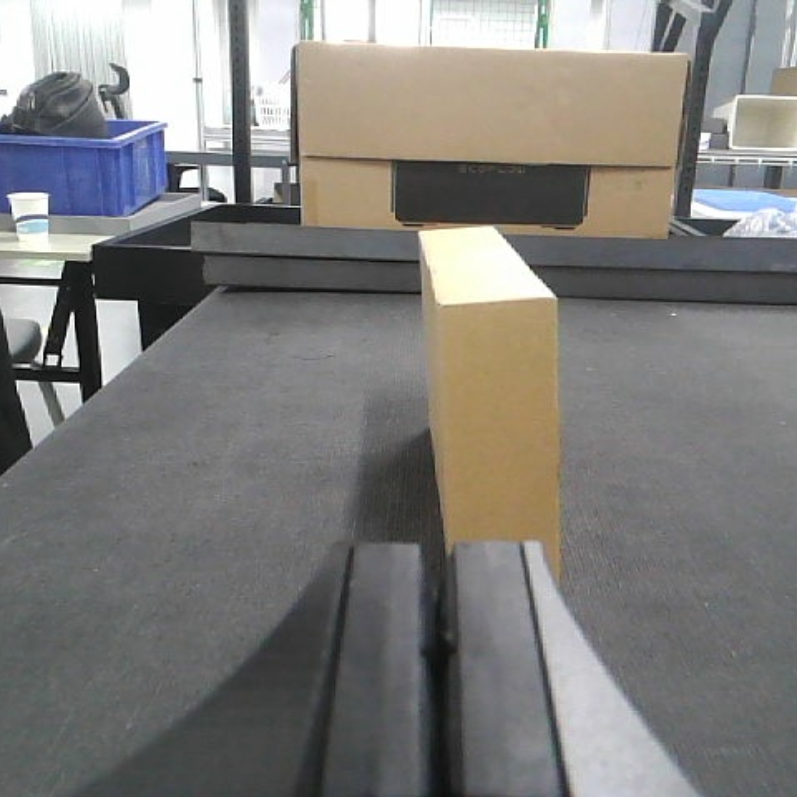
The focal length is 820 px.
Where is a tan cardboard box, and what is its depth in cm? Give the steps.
Pixel: (518, 140)
Endpoints: (296, 133), (677, 145)
Apparent size = √((677 - 296)² + (145 - 133)²) = 381 px
Real size ≈ 46.4 cm
Depth = focal length × real size / apparent size = 820 × 46.4 / 381 = 99.9 cm
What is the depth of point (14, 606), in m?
0.390
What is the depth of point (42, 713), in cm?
32.4
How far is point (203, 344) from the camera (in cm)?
82.1
